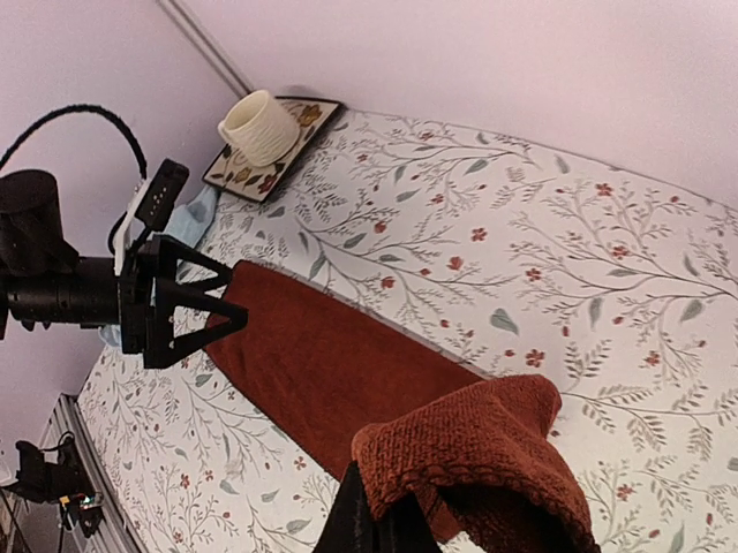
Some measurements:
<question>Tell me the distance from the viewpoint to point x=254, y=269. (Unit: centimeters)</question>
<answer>Around 49.8 cm.</answer>
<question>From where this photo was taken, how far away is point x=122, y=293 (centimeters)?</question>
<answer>24.6 cm or so.</answer>
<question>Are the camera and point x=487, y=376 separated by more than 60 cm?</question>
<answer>No</answer>
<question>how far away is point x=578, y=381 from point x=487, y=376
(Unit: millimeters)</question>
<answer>Roughly 81 mm.</answer>
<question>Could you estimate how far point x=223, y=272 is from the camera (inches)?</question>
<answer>Maybe 14.2 in.</answer>
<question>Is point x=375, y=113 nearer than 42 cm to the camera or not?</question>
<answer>No</answer>
